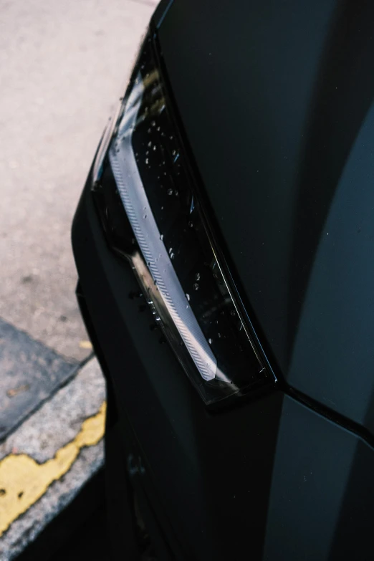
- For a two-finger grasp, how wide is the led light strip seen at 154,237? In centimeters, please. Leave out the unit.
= 3
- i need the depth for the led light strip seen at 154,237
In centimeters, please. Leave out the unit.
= 128
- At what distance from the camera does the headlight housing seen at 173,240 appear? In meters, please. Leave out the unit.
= 1.26
